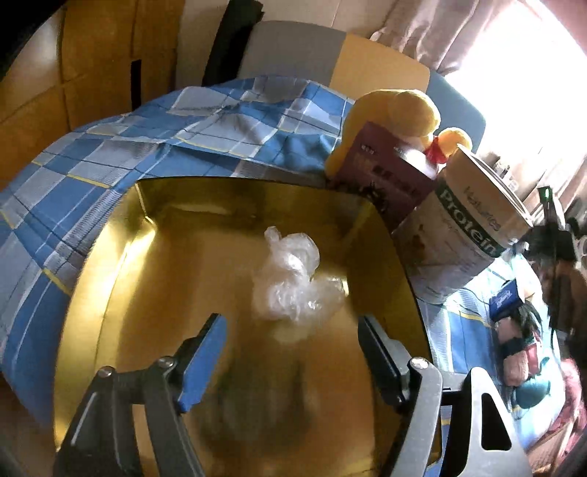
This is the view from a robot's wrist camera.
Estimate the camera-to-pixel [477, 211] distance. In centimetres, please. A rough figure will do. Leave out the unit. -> 15
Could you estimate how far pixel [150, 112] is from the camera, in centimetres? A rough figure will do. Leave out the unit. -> 43
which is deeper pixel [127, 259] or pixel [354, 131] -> pixel [354, 131]
